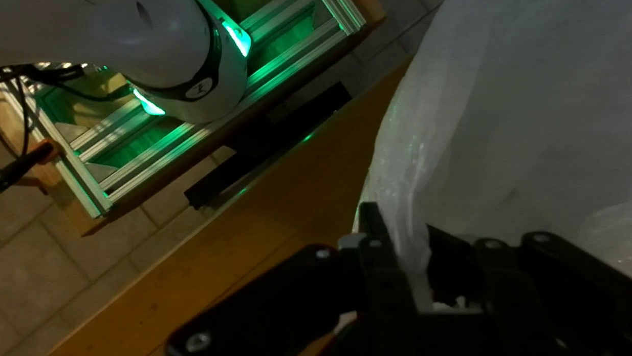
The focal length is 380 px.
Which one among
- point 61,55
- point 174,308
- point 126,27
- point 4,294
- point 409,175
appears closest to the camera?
point 409,175

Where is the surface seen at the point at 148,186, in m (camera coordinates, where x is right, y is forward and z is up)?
(-0.261, 0.584, -0.014)

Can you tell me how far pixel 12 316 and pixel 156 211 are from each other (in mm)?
645

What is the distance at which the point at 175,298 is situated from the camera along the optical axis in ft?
1.551

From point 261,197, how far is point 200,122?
16.9 cm

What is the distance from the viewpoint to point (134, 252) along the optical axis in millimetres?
1357

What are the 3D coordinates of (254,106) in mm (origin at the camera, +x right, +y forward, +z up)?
(-96, 587, 111)

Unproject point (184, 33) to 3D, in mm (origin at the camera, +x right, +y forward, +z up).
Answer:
(-129, 372, 142)

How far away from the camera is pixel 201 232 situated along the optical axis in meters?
0.473

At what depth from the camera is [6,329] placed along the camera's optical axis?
135.4 cm

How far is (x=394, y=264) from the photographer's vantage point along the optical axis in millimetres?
114

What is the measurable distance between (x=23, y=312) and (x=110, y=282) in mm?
330

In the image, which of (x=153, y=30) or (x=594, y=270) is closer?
(x=594, y=270)

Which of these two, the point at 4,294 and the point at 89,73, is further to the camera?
the point at 4,294

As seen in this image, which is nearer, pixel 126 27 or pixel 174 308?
pixel 126 27

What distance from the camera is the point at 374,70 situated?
1.345 metres

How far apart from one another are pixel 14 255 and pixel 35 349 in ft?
1.144

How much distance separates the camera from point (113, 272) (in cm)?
135.8

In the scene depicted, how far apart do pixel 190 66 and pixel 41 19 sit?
0.157 m

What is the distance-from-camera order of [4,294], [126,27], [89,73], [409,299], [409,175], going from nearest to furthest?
[409,299] → [409,175] → [126,27] → [89,73] → [4,294]

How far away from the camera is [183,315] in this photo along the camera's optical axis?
47.3 cm

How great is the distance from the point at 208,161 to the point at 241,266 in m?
0.941

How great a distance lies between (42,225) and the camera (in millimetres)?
1361
